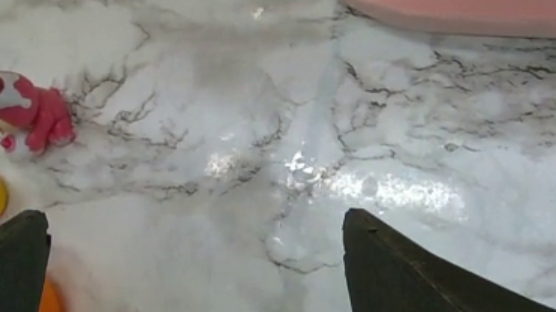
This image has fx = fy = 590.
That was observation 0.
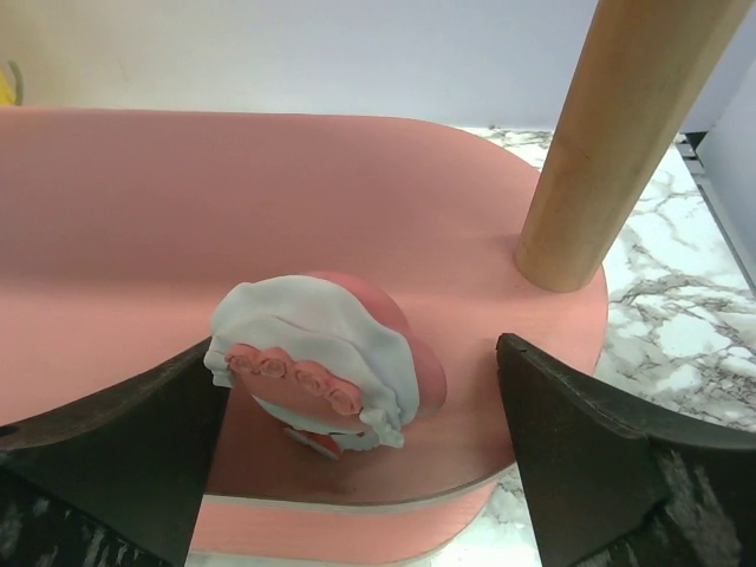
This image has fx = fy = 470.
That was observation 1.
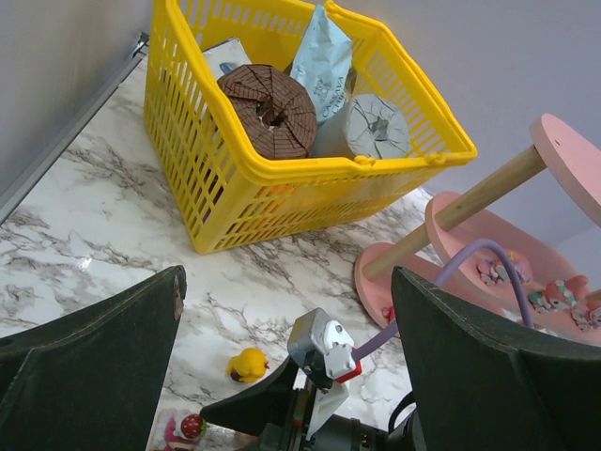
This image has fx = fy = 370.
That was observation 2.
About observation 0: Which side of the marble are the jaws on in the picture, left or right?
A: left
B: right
A
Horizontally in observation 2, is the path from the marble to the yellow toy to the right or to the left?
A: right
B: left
A
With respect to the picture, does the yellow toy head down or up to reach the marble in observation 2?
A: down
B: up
B
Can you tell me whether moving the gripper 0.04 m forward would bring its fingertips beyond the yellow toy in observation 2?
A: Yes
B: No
B
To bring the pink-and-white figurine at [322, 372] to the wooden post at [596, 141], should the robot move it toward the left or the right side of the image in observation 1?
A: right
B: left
A
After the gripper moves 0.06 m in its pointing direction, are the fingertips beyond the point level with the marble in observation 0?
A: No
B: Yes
A
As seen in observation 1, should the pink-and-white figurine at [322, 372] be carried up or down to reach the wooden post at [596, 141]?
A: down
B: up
B
